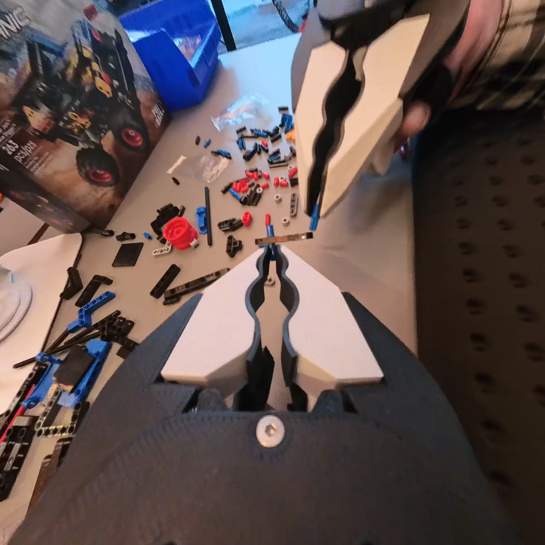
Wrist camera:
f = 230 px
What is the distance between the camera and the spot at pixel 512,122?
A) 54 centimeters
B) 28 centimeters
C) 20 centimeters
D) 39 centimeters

C

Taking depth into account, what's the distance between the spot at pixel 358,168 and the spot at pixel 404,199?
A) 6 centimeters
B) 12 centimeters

B

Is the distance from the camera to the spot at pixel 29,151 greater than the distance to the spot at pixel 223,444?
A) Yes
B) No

A

